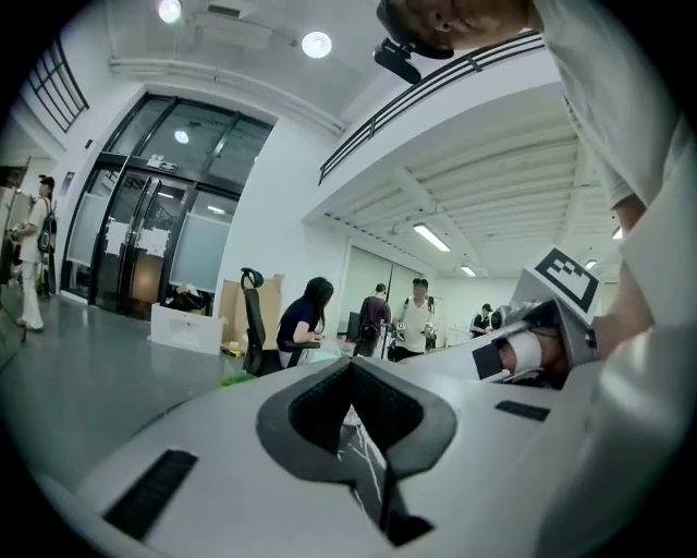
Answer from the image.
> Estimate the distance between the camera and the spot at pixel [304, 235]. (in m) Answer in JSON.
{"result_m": 3.07}
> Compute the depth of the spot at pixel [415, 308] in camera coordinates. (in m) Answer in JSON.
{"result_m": 1.96}
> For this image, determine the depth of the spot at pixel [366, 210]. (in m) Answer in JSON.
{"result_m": 2.86}
